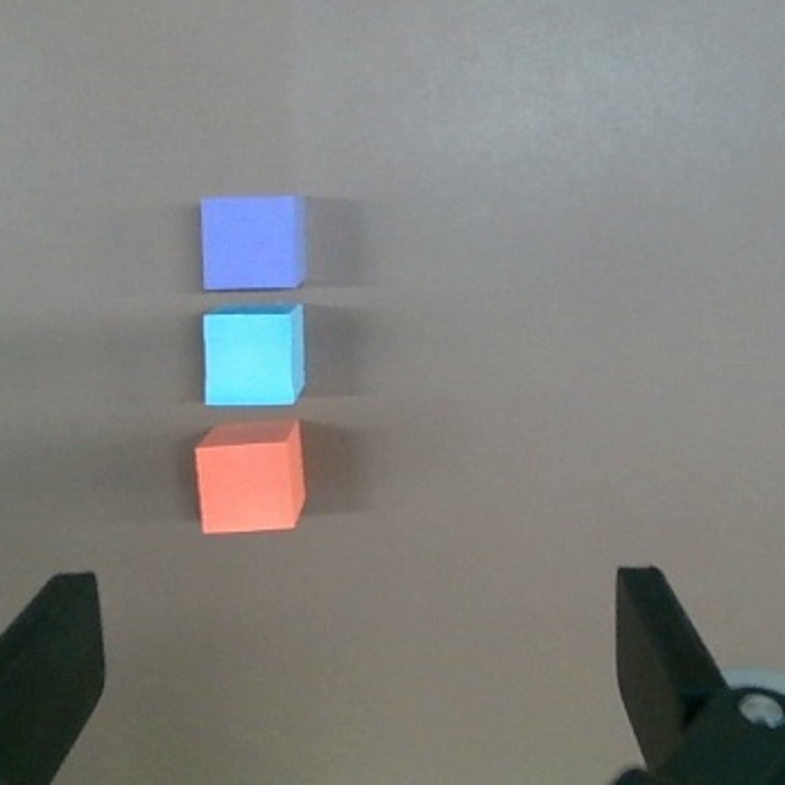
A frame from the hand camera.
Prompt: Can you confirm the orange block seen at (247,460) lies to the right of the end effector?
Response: No

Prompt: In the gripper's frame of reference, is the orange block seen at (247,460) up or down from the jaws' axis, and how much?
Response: Down: 11.9cm

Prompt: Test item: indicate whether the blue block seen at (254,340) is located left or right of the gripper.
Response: Left

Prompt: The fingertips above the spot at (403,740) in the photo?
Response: Yes

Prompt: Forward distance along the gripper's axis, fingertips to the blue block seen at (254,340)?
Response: 42.0cm

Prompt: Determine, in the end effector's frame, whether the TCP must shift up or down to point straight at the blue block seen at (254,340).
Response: Down

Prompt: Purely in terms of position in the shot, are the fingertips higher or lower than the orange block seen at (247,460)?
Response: Lower

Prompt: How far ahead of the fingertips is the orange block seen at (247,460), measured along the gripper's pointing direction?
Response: 41.3cm

